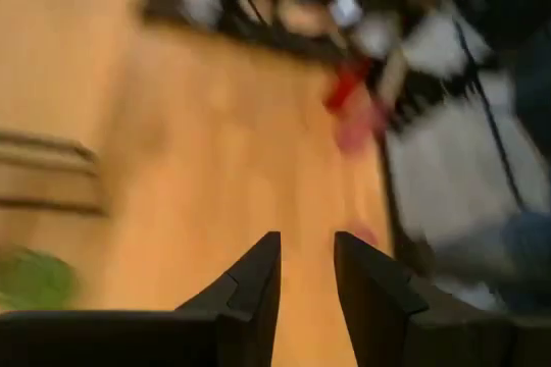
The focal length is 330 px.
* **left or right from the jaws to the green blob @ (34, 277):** Left
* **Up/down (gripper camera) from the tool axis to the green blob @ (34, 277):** Down
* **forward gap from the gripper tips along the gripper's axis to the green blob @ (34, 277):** 17.8 cm
